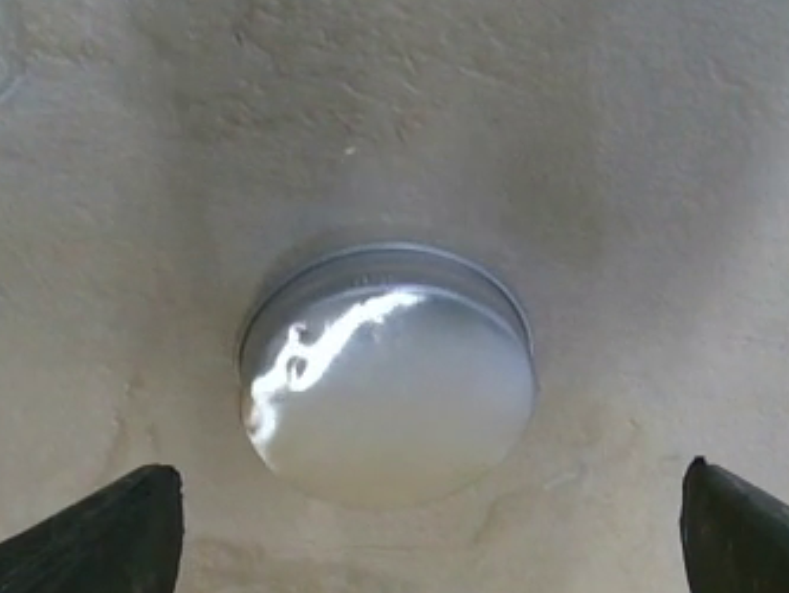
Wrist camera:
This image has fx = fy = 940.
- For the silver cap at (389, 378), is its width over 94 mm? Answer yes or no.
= no
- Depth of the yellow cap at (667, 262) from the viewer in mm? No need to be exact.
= not visible
